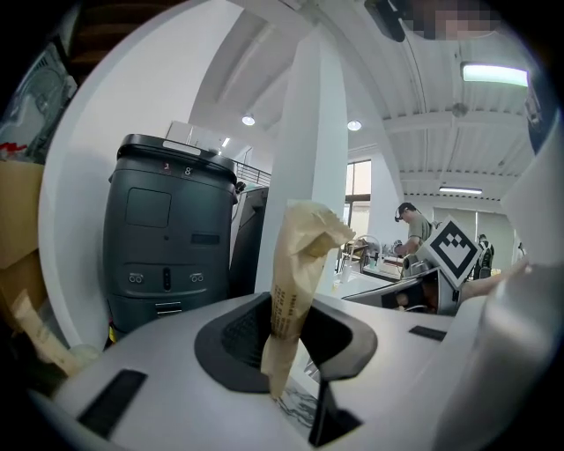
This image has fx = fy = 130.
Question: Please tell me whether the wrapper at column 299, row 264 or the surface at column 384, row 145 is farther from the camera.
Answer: The surface at column 384, row 145

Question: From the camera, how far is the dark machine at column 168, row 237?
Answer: 38.1 centimetres

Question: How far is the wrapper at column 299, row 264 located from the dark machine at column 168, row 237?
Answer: 50.3 centimetres

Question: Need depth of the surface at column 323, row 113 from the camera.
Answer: 36.2 centimetres

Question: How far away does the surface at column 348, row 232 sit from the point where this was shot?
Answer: 7.9 centimetres

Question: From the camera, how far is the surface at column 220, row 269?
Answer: 54.3 centimetres

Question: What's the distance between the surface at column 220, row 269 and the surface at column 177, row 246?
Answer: 21.3 centimetres

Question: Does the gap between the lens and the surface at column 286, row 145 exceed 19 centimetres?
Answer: Yes

